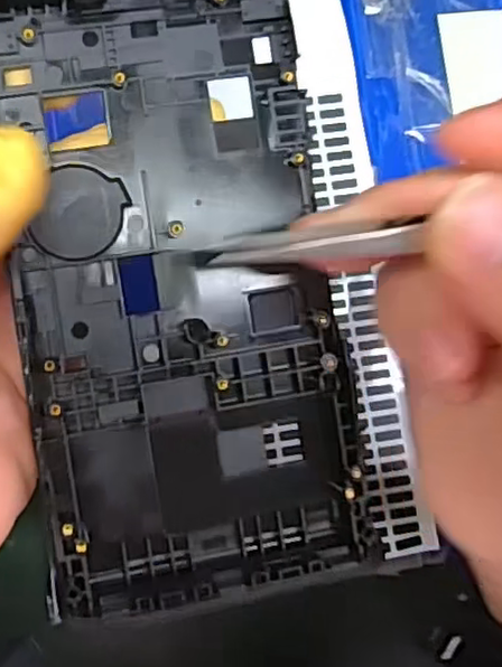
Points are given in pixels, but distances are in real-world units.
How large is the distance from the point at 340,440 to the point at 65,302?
7.1cm

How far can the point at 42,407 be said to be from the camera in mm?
154

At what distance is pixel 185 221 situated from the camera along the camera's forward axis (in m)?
0.163

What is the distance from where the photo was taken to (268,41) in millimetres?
168

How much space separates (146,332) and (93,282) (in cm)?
1.7

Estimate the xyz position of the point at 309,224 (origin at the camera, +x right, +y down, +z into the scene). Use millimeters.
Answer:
(11, -23, 145)

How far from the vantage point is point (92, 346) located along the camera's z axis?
0.159 meters

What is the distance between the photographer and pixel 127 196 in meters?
0.159

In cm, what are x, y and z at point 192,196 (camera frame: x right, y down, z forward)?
(-1.5, -3.3, 16.4)

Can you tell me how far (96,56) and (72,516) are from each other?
0.345 feet

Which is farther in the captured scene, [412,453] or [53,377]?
[412,453]

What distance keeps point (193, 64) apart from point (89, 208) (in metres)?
0.042

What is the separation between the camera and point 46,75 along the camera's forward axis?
5.96 inches

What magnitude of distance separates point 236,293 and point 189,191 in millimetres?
27

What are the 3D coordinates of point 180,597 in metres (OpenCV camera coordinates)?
(-0.017, 0.057, 0.159)

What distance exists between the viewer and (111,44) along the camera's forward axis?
15.5cm

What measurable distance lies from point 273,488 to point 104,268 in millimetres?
66

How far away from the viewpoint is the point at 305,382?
0.172 meters

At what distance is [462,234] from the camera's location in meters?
0.130
